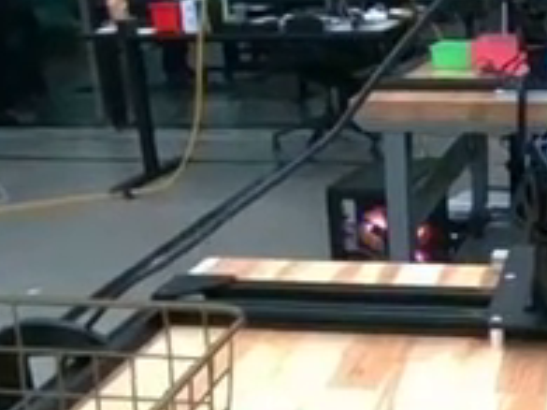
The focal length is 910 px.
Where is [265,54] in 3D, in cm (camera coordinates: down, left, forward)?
(-73.8, 1.7, 480.4)

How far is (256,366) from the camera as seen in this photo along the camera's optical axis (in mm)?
759

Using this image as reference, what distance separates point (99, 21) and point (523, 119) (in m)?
3.369

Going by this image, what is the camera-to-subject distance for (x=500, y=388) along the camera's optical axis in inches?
26.60

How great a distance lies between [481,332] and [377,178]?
216.8cm

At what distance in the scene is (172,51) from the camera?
517.3 centimetres

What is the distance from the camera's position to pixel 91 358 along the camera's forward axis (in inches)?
30.10

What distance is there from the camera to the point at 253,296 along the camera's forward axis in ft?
2.944

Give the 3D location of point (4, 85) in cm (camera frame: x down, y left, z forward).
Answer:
(-61.0, 139.7, 538.7)

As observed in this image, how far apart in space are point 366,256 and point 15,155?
9.691ft

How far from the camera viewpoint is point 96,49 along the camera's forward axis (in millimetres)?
5231

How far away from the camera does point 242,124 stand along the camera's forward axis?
5167mm

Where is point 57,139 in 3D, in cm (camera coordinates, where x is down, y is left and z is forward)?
(-33.1, 112.3, 532.3)

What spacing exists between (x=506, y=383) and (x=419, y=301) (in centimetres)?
16.8

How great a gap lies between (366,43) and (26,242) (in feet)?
5.824

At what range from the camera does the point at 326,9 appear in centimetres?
468.6

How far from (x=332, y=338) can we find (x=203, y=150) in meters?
4.432

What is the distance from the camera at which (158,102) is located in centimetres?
525.4
